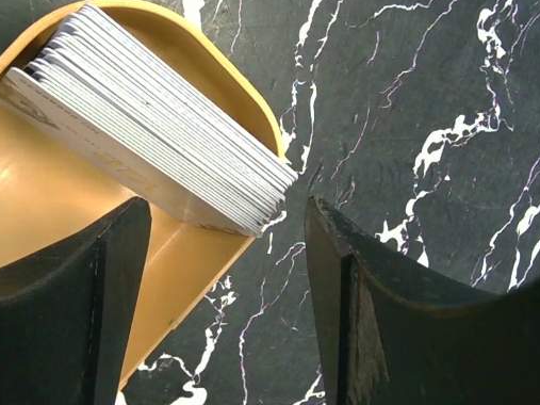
To keep the credit cards at (x=158, y=133) in view, which half of the photo should you cover, the left or right?
=> right
If the credit cards at (x=158, y=133) were slid straight up to the top edge of the photo, would it still be in the left half?
=> yes
